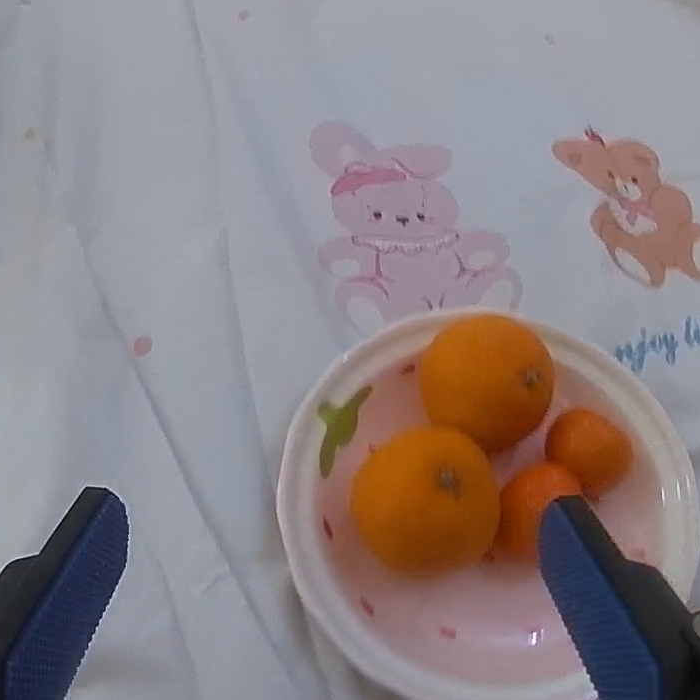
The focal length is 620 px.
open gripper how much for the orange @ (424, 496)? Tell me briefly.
Something like 5.7 cm.
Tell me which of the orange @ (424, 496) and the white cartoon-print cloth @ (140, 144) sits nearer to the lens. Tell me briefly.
That would be the orange.
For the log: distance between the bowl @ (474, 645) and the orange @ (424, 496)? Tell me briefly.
Estimated: 7.7 cm.
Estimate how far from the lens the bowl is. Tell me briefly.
Somewhere near 23.3 cm.
